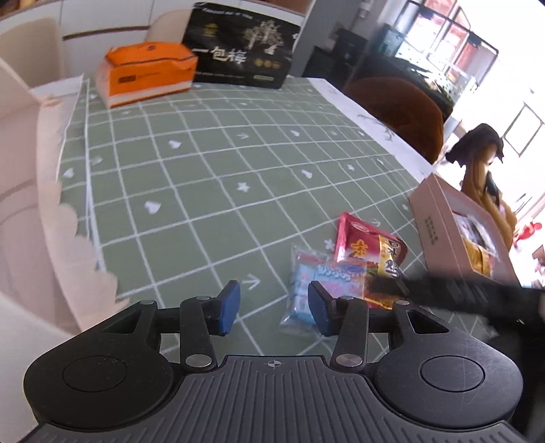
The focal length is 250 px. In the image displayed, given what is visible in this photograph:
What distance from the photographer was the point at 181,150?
27.8cm

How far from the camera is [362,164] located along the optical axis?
403mm

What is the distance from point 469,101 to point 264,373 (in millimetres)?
2419

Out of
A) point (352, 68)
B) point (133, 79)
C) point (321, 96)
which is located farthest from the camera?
point (352, 68)

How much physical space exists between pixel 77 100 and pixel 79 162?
0.585ft

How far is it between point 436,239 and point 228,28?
490 mm

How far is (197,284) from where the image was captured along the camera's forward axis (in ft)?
0.615

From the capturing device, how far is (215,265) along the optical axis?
20.3 centimetres

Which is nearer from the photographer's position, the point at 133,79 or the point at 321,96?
the point at 133,79

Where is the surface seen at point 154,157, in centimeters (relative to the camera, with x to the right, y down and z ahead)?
(-13.2, -7.5, 25.6)

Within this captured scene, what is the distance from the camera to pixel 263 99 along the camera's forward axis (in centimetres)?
43.9

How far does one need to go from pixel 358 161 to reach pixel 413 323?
36.7cm

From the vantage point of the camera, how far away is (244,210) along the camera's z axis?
251 millimetres

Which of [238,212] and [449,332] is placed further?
[238,212]

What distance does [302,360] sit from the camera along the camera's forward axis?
6.1cm

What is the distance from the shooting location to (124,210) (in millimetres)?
203

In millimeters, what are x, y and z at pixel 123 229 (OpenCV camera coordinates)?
(-128, 3, 192)

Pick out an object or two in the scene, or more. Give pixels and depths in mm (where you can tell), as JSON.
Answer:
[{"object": "red bag", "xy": [371, 252], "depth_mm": 242}, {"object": "blue packet", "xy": [333, 278]}, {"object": "pink box", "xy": [456, 232], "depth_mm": 262}, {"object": "brown chair", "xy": [402, 106], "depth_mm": 912}, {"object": "orange tissue pack", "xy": [146, 73], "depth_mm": 292}, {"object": "black gift box", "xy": [242, 51], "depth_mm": 409}]
